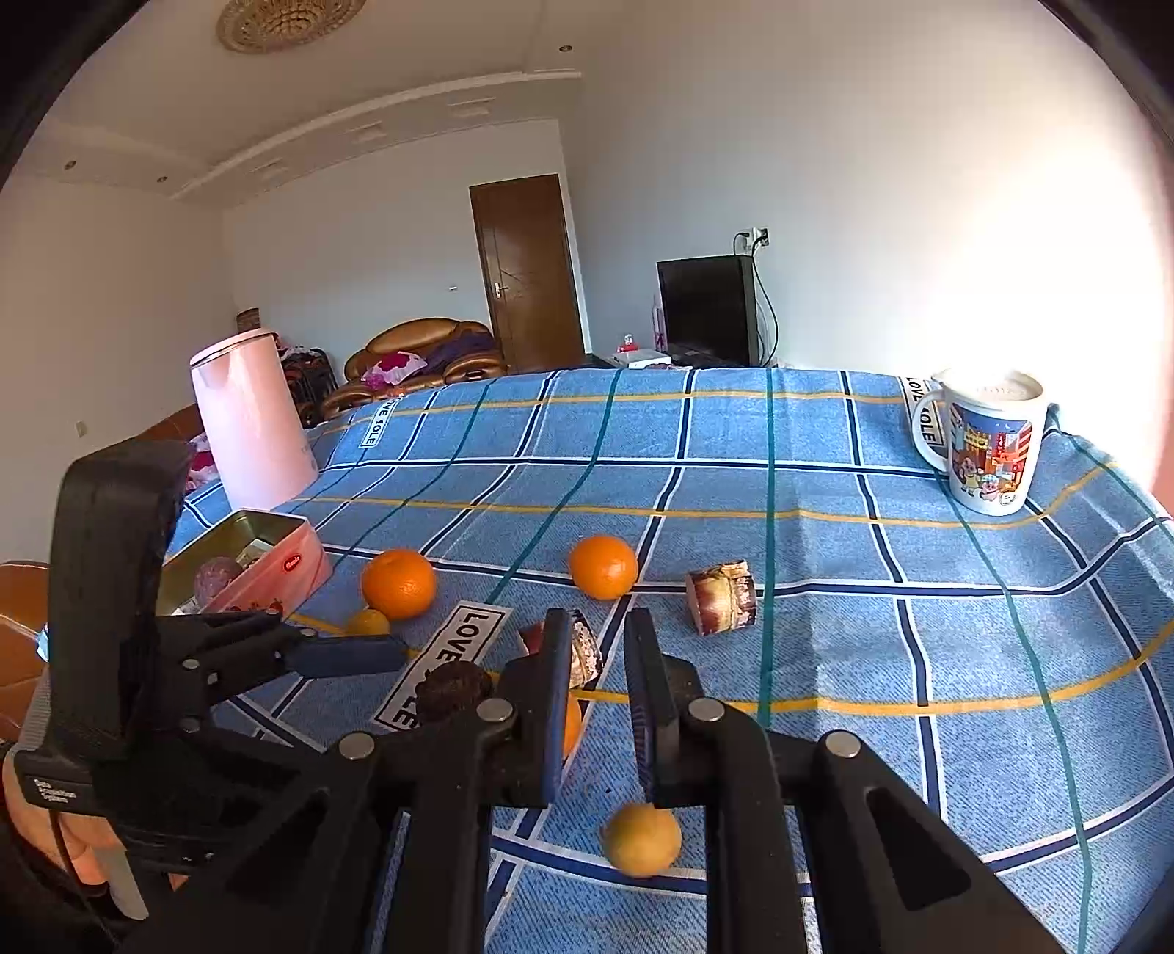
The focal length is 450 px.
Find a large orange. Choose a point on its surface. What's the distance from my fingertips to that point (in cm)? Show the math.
Where the fingertips would meet: pixel (596, 630), depth ≈ 12.9 cm
Large orange: pixel (605, 568), depth ≈ 23.7 cm
Ahead = object depth - fingertip depth = 23.7 - 12.9 = 10.8 cm
Right of the fingertips ≈ 0.6 cm
Down from the fingertips ≈ -0.4 cm
Distance = √(ahead² + right² + down²) = √(10.8² + 0.6² + (-0.4)²) = 10.8 cm
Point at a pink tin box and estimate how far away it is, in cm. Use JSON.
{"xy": [279, 551], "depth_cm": 26.0}
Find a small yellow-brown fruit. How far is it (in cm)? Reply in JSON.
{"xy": [642, 836], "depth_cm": 10.2}
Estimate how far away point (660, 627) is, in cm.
22.3
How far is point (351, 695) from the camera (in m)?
0.20
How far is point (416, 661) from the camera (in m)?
0.22
